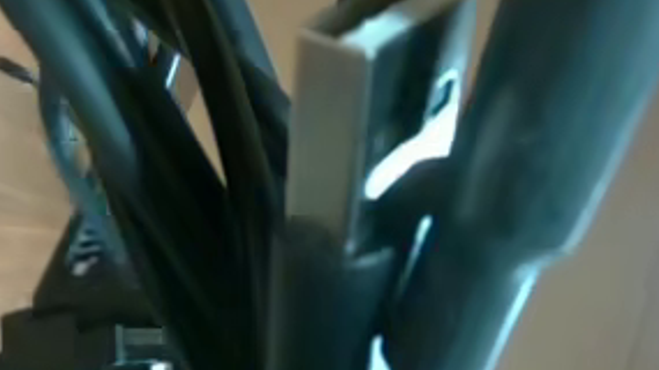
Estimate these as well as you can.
Which one's further back, pixel <532, 317> or pixel <230, 285>?
A) pixel <230, 285> B) pixel <532, 317>
B
How far does pixel <70, 345> lie from the point of view of this shot?
A) 17.0 cm B) 74.8 cm C) 45.6 cm D) 27.8 cm
D
How far from the camera would you say pixel <551, 142> is?
A) 10.1 cm B) 6.3 cm
B
What distance is pixel <334, 225> from the camera at?
A) 12.6 cm B) 4.1 cm C) 2.3 cm D) 7.2 cm
D
